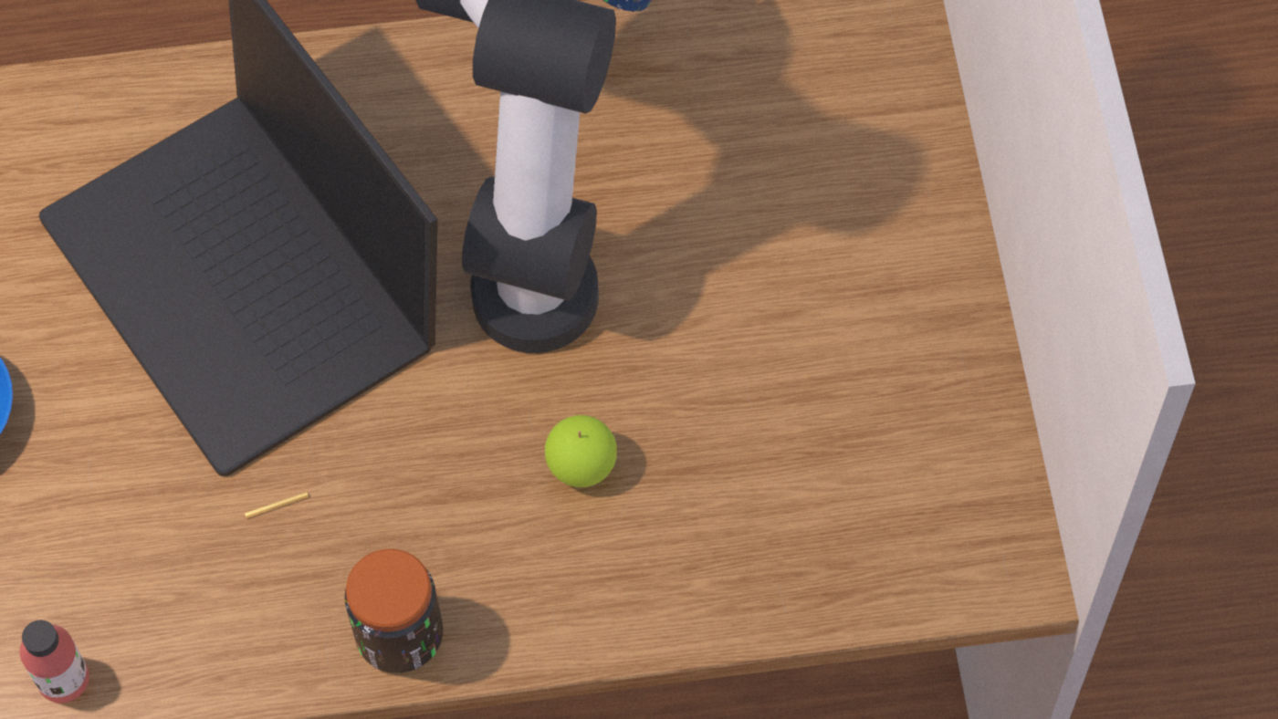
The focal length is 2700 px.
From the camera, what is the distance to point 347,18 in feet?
12.011

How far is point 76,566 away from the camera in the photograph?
2.504 m

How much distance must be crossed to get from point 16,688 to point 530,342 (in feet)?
1.882

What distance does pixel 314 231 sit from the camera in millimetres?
2654

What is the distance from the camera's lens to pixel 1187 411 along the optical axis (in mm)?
3371

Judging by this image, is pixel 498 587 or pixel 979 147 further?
pixel 979 147

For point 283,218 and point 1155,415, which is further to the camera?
point 283,218

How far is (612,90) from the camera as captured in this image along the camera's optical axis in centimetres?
274.0

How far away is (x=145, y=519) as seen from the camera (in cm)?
252.5

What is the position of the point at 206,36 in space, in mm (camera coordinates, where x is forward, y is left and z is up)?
(3651, 585, 438)

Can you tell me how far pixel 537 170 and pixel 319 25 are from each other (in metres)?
1.314

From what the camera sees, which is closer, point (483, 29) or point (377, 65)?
point (483, 29)

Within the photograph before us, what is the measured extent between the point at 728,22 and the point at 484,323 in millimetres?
436

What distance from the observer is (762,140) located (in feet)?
8.890

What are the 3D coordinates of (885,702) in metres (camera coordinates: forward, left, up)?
(3.198, -0.293, -0.407)

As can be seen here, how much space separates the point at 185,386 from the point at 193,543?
16.0 centimetres

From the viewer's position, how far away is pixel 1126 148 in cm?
212.1
